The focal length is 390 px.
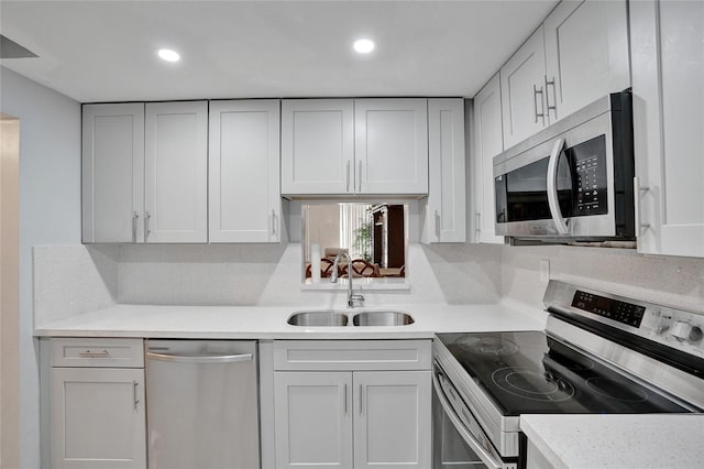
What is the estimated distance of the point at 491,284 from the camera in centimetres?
262

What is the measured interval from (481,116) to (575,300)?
1.11 meters

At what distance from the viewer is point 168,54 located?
68.9 inches

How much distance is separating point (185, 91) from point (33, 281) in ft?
4.22

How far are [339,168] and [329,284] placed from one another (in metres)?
0.81

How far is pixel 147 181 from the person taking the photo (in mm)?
2355

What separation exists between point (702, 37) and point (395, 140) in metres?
1.55

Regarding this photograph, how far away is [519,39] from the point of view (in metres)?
1.64

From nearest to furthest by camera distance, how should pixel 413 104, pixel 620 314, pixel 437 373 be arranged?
pixel 620 314 → pixel 437 373 → pixel 413 104

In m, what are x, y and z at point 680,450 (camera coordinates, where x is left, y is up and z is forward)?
(-0.74, -0.49, 0.87)

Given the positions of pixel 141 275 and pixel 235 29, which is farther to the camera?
pixel 141 275

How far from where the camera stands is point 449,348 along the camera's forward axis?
1.73 metres

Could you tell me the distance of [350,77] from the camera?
2012 mm

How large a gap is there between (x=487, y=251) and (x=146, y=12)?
7.41 ft

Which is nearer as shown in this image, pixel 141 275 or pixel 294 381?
pixel 294 381

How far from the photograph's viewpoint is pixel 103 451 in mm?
2021

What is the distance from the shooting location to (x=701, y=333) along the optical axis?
1.11m

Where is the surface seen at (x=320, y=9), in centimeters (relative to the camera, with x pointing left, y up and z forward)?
(12, 83, 142)

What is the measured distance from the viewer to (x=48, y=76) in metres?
1.98

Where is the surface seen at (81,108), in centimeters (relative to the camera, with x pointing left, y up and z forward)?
(166, 77, 237)

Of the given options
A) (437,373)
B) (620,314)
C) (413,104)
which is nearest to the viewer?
(620,314)

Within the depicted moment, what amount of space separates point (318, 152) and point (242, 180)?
1.59 ft

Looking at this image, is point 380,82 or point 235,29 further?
point 380,82
